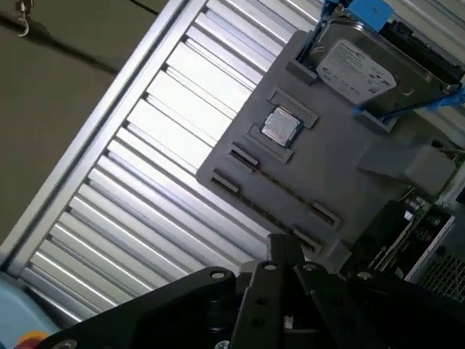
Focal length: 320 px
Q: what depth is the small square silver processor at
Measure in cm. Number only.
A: 34.7
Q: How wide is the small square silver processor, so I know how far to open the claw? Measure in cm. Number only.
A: 3.3
